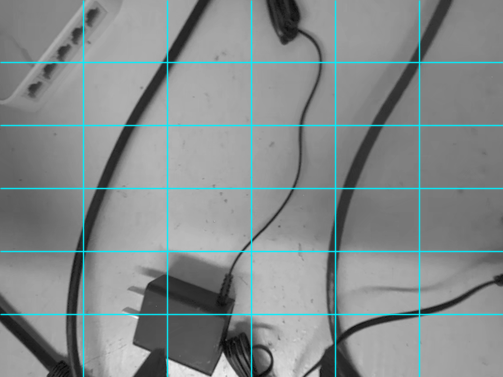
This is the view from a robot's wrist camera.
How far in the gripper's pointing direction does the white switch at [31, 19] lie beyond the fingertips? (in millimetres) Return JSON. {"value_mm": 158}
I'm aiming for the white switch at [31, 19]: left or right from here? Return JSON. {"value": "left"}
